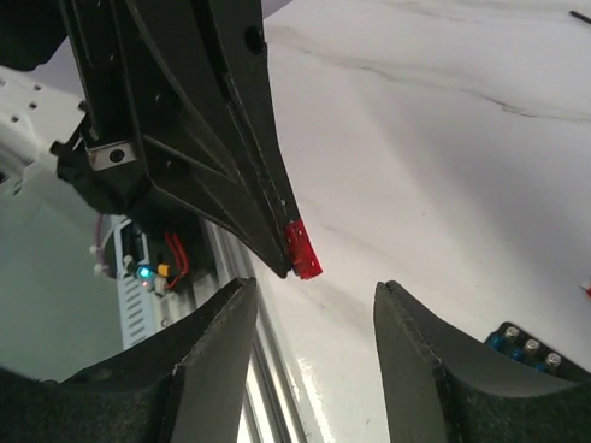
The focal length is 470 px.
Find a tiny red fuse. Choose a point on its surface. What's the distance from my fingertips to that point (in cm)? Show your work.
Where the fingertips would meet: at (305, 289), depth ≈ 14.9 cm
Tiny red fuse: at (308, 267), depth ≈ 15.6 cm
Forward = object depth − fingertip depth = 15.6 − 14.9 = 0.7 cm
Right of the fingertips ≈ 0.1 cm
Down from the fingertips ≈ -0.6 cm
Distance = √(forward² + right² + down²) = √(0.7² + 0.1² + (-0.6)²) = 0.9 cm
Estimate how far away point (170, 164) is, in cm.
19.6
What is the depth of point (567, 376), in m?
0.297
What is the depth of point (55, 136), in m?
0.401
